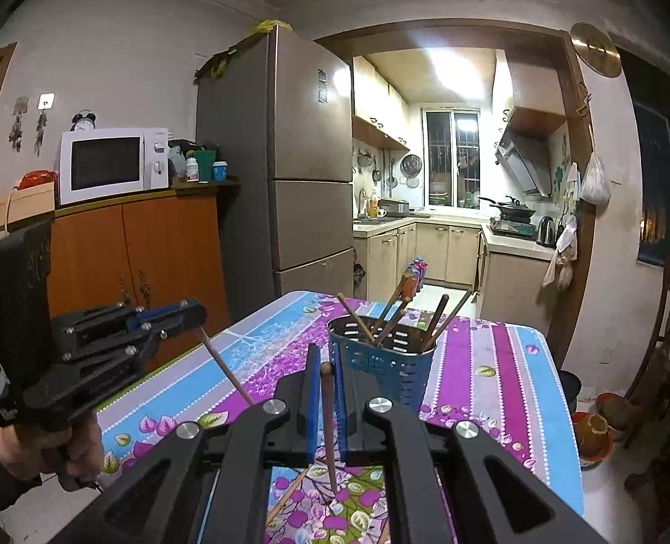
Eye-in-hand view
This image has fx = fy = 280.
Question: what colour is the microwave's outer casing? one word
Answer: White

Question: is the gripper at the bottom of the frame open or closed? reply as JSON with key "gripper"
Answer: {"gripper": "closed"}

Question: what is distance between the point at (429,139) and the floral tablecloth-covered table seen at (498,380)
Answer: 3.559 meters.

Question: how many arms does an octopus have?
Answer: An octopus has eight arms.

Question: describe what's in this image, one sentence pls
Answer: A gripper holds a wooden stick over a table with a colourful floral tablecloth and a basket of sticks, while a second gripper held by a hand is at the left and a kitchen is in the background.

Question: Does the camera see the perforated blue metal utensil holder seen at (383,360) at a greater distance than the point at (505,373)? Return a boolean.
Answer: False

